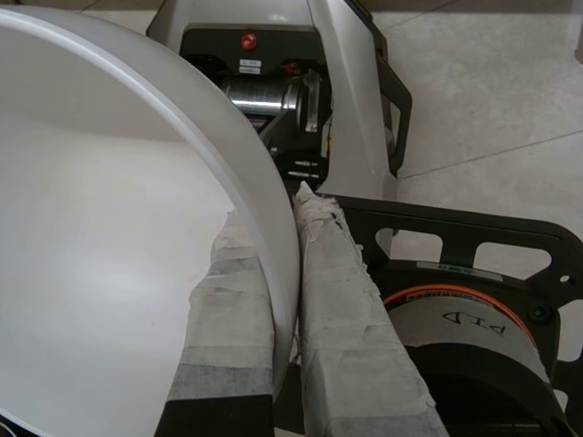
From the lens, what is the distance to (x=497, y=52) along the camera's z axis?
3.320ft

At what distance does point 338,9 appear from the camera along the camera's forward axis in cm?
82.0

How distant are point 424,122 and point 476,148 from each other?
127mm

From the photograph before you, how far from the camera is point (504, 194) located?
1136 mm

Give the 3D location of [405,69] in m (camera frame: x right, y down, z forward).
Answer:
(0.245, -0.321, 1.069)

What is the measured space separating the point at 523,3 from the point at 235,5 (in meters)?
0.554

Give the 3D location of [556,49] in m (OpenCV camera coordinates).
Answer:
(0.513, -0.327, 0.985)

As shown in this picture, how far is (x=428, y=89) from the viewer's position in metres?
1.076

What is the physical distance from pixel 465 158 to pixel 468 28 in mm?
275

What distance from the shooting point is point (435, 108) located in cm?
109.0

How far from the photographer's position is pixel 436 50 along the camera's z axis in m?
1.037

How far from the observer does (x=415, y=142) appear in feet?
3.716

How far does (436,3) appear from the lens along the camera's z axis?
0.998 m

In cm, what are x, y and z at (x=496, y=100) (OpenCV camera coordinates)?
(42.9, -24.8, 105.2)

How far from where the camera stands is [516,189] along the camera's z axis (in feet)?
3.689
